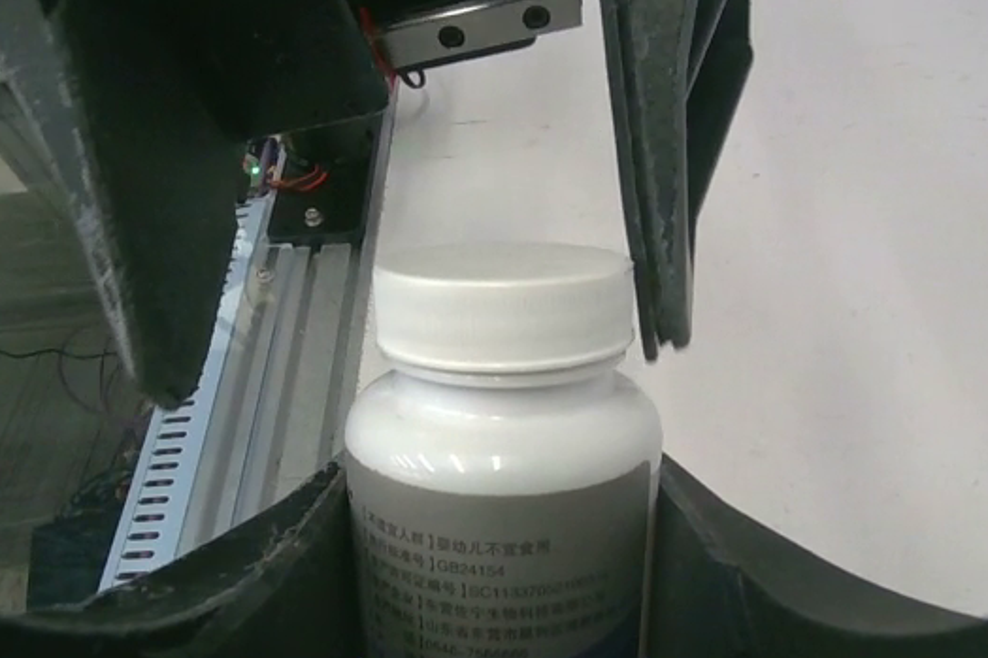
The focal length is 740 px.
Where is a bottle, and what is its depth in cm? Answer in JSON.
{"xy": [504, 459], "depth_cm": 9.6}
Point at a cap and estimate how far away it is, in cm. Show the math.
Position in the image: (462, 308)
Endpoints: (376, 308), (632, 308)
Span in pixels = 632 − 376 = 256 px
True span ≈ 3.6 cm
Depth = focal length × true span ÷ span in pixels = 740 × 3.6 ÷ 256 = 10.4 cm
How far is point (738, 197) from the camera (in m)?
0.515
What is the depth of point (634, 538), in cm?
10.9
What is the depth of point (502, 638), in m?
0.102
